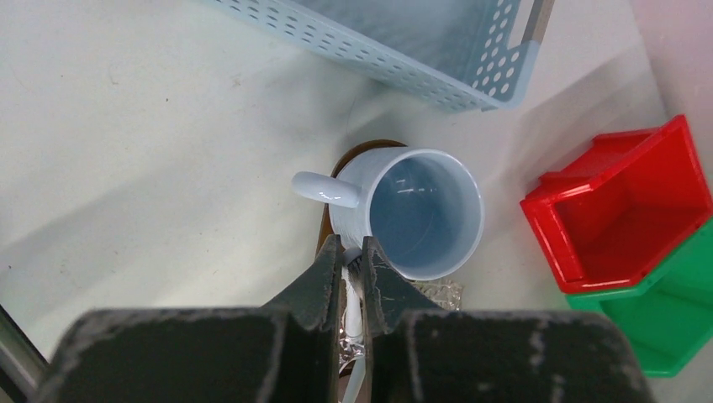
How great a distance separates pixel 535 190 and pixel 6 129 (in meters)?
0.484

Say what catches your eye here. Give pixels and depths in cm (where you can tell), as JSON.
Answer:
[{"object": "slim white toothbrush", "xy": [353, 294]}, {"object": "pale blue mug", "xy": [425, 211], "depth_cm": 31.6}]

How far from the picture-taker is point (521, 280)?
41.7 centimetres

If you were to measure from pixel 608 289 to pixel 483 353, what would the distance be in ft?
1.408

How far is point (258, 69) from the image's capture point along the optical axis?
31.6 centimetres

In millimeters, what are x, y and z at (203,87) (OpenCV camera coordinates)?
(-131, -97, 304)

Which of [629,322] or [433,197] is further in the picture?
[629,322]

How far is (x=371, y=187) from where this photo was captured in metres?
0.233

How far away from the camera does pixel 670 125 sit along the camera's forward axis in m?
0.363

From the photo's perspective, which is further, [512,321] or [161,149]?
[161,149]

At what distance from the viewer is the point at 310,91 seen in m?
0.331

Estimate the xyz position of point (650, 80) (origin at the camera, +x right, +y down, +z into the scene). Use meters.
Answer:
(0.374, -0.157, 0.460)

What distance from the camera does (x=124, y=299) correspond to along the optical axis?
29.5 cm

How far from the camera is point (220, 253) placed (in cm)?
31.6

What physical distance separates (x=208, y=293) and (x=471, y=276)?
0.877ft

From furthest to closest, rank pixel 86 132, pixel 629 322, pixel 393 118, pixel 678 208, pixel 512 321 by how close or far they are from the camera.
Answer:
pixel 629 322, pixel 678 208, pixel 393 118, pixel 86 132, pixel 512 321

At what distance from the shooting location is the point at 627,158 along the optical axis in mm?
350

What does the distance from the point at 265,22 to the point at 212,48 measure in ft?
0.170
